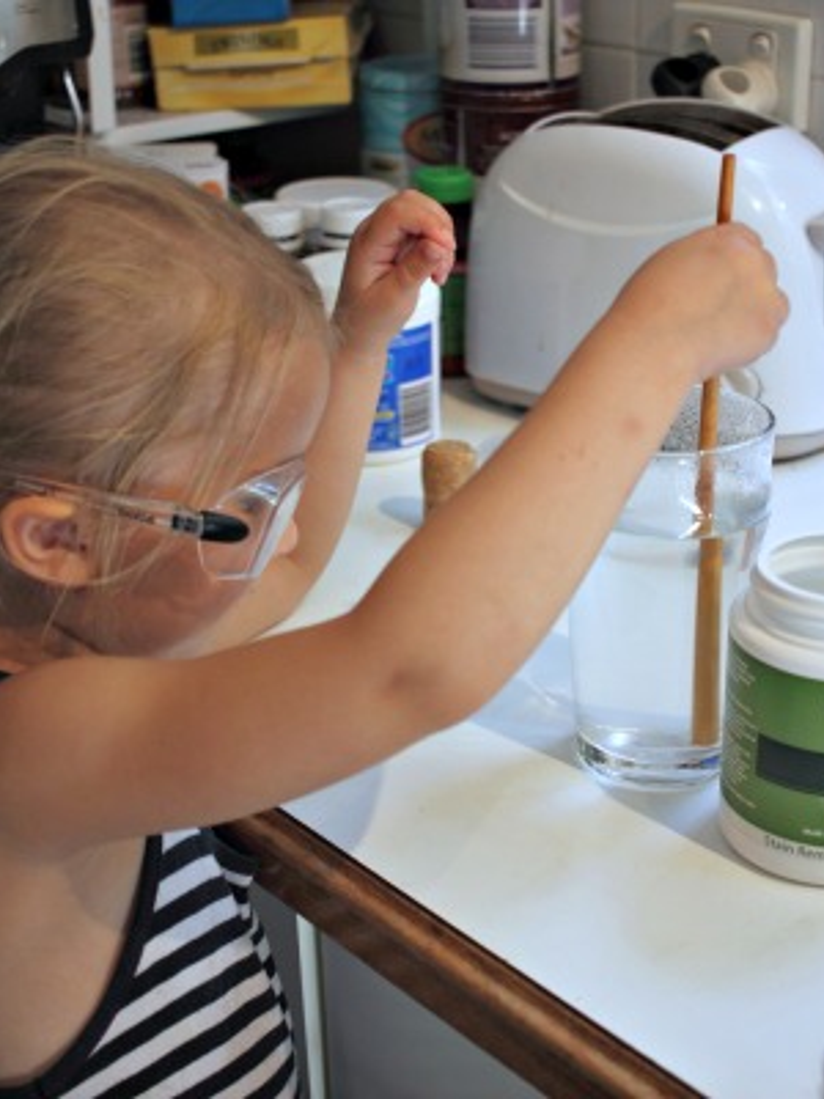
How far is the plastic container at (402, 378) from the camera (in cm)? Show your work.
Edge pixels: (341, 249), (408, 458)
True size ≈ 16.6 cm
Apparent size = √((408 - 341)² + (458 - 249)²) = 219 px
Focal length ≈ 1750 px
Depth = focal length · true size / apparent size = 1750 · 16.6 / 219 = 132.6 cm
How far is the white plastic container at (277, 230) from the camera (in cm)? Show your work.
Edge pixels: (245, 204), (301, 253)
True size ≈ 5.9 cm
Apparent size = √((301 - 245)² + (253 - 204)²) = 74 px
Depth = focal length · true size / apparent size = 1750 · 5.9 / 74 = 139.5 cm
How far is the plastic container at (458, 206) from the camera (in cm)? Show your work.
Edge pixels: (442, 163), (442, 376)
True size ≈ 17.9 cm
Apparent size = 376 - 163 = 213 px
Depth = focal length · true size / apparent size = 1750 · 17.9 / 213 = 147.1 cm
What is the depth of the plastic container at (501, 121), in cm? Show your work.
Edge pixels: (440, 106), (578, 106)
True size ≈ 12.0 cm
Apparent size = 578 - 440 = 138 px
Depth = focal length · true size / apparent size = 1750 · 12.0 / 138 = 152.2 cm
